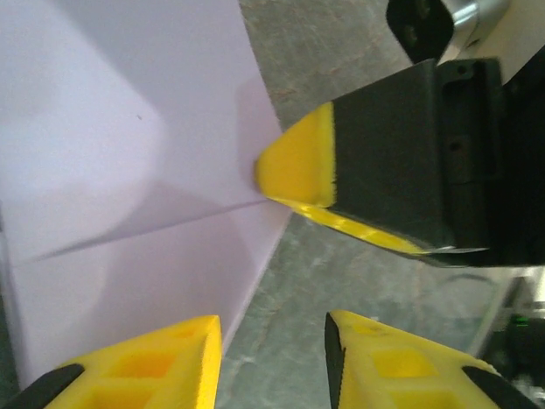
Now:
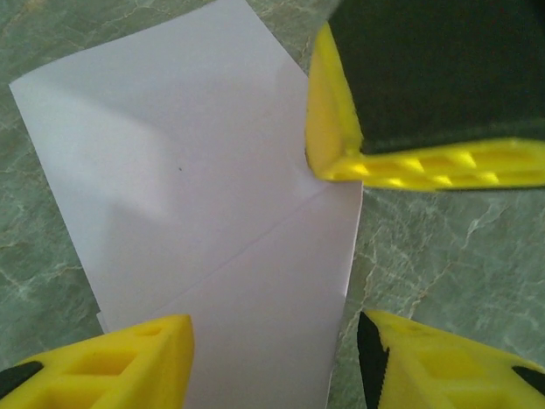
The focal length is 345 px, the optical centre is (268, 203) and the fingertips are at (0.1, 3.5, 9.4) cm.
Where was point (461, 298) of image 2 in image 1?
[298, 314]
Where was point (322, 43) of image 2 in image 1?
[322, 115]
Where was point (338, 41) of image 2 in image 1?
[336, 124]
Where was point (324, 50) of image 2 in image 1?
[323, 122]
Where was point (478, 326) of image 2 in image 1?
[304, 336]
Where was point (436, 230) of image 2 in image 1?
[295, 260]
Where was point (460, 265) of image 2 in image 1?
[302, 290]
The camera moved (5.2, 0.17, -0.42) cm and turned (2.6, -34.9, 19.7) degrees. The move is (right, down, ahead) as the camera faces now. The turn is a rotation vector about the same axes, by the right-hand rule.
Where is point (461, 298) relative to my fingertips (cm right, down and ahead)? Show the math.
In image 1: (298, 314)
Lens distortion: small
Corrected for the turn = (298, 314) rotated by (-2.6, 34.9, -19.7) degrees = (615, 305)
Disparity in x = 615 − 461 = 154 px
Pixels from centre = 615 − 268 = 347 px
Depth = (focal length × move right − pixels from centre × move ahead) ÷ disparity = (345 × 5.2 − 347 × (-0.42)) ÷ 154 = (1794 − (-145.74)) ÷ 154 = 1939.74 ÷ 154 = 12.6 cm
Right of the camera = (x − centre x) × depth ÷ focal length = (461 − 268) × 12.6 ÷ 345 = 7.0 cm
Down from the camera = (y − centre y) × depth ÷ focal length = (298 − 203) × 12.6 ÷ 345 = 3.5 cm
From the fingertips = (right, down, depth) − fingertips = (7.0, 3.5, 12.6) − (0.1, 3.5, 9.4) = (6.9, 0.0, 3.2) cm
Is that point where the fingertips would close? no
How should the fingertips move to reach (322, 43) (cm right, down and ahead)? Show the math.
In image 1: (322, 115)
Lens distortion: small
Corrected for the turn = (322, 115) rotated by (-2.6, 34.9, -19.7) degrees = (541, 46)
Disparity in x = 541 − 322 = 219 px
Pixels from centre = 541 − 268 = 273 px
Depth = (focal length × move right − pixels from centre × move ahead) ÷ disparity = (345 × 5.2 − 273 × (-0.42)) ÷ 219 = (1794 − (-114.66)) ÷ 219 = 1908.66 ÷ 219 = 8.7 cm
Right of the camera = (x − centre x) × depth ÷ focal length = (322 − 268) × 8.7 ÷ 345 = 1.4 cm
Down from the camera = (y − centre y) × depth ÷ focal length = (43 − 203) × 8.7 ÷ 345 = -4.0 cm
From the fingertips = (right, down, depth) − fingertips = (1.4, -4.0, 8.7) − (0.1, 3.5, 9.4) = (1.3, -7.5, -0.7) cm
Is that point where the fingertips would close? no
